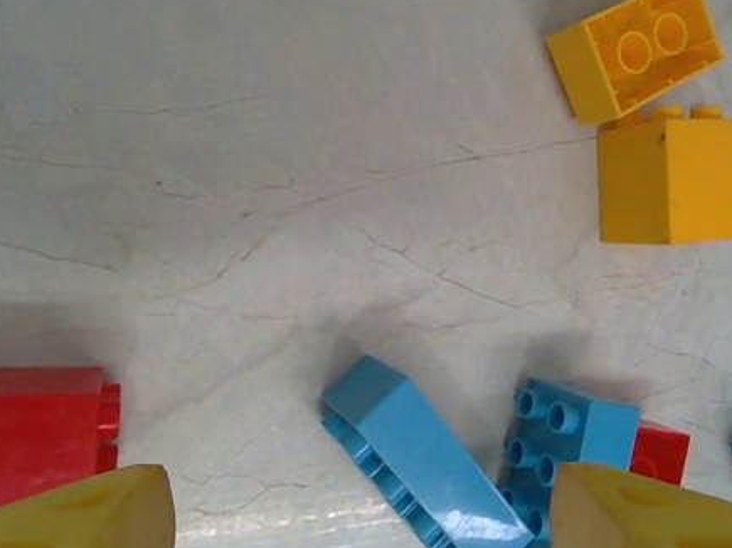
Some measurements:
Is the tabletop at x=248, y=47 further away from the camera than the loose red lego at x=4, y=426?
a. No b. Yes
b
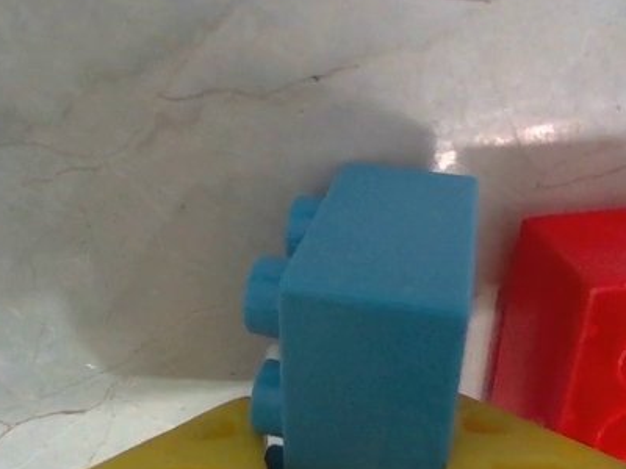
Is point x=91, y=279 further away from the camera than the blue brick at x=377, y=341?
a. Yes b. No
a
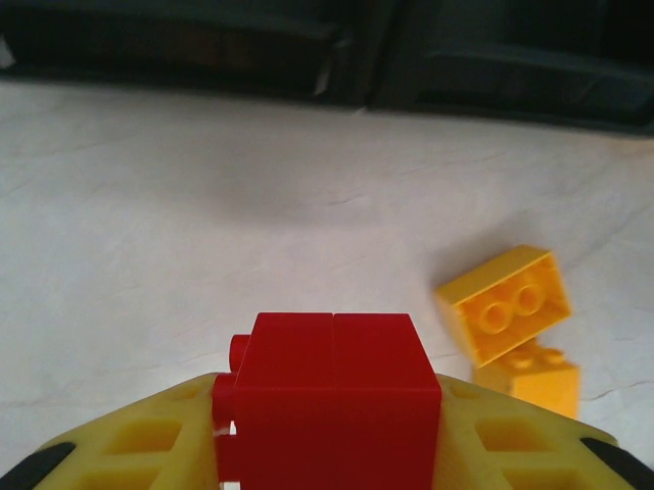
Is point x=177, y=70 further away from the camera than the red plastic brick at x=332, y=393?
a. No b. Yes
b
